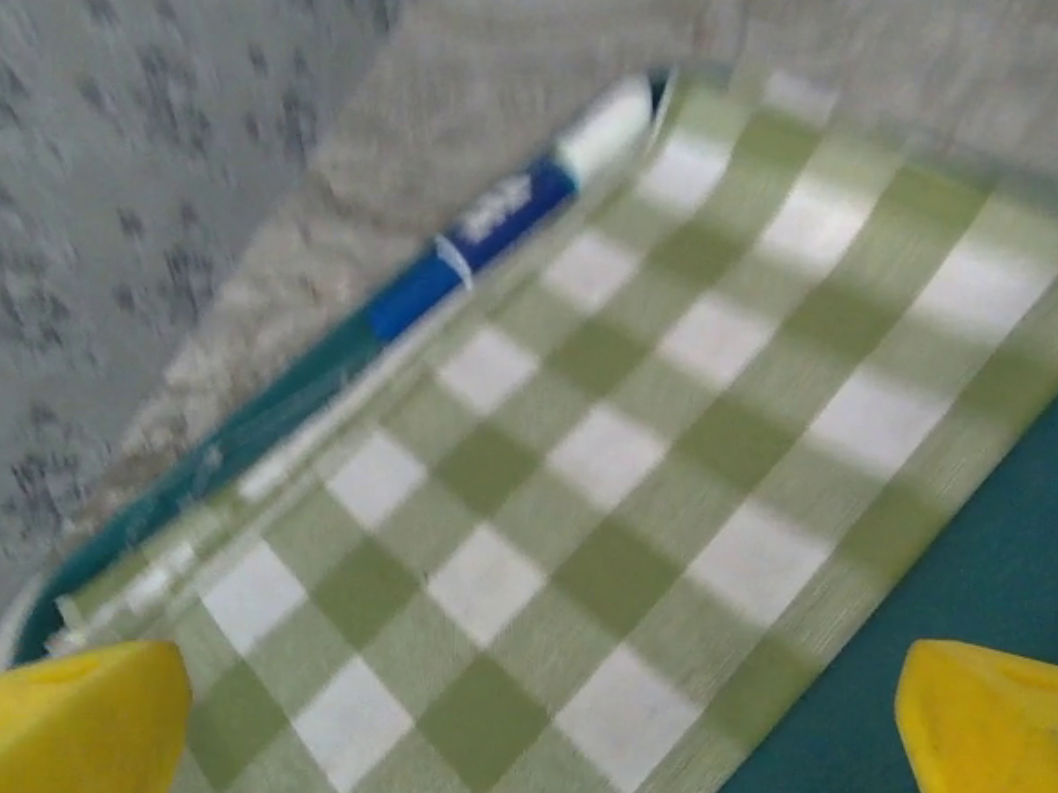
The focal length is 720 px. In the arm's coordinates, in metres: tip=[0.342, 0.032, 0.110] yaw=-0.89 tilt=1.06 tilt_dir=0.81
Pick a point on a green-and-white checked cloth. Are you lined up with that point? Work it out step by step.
Green-and-white checked cloth: at (631, 450)
Spot straight below the gripper: (625, 769)
Gap right in the picture ≈ 0.007 m
Gap up in the picture ≈ 0.079 m
Picture right, in the arm's axes = (cos(yaw), sin(yaw)) = (cos(-0.89), sin(-0.89)) = (0.629, -0.777)
Picture up, in the arm's axes = (-sin(yaw), cos(yaw)) = (0.777, 0.629)
Move = gap right × picture right + gap up × picture up = 0.007 × (0.629, -0.777) + 0.079 × (0.777, 0.629) = (0.066, 0.044) m
Target = tip + move = (0.342, 0.032) + (0.066, 0.044) = (0.408, 0.076) m
Distance to move = √(0.066² + 0.044²) = 0.079 m
Lined up (within 0.02 m)? 0.079 ≥ 0.02, so no
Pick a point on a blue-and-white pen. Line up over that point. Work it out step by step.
Blue-and-white pen: at (488, 233)
Spot straight below the gripper: (625, 769)
Gap right in the picture ≈ -0.034 m
Gap up in the picture ≈ 0.164 m
Picture right, in the arm's axes = (cos(yaw), sin(yaw)) = (cos(-0.89), sin(-0.89)) = (0.629, -0.777)
Picture up, in the arm's axes = (-sin(yaw), cos(yaw)) = (0.777, 0.629)
Move = gap right × picture right + gap up × picture up = -0.034 × (0.629, -0.777) + 0.164 × (0.777, 0.629) = (0.106, 0.130) m
Target = tip + move = (0.342, 0.032) + (0.106, 0.130) = (0.448, 0.162) m
Distance to move = √(0.106² + 0.130²) = 0.168 m
Lined up already (within 0.02 m)? 0.168 ≥ 0.02, so no
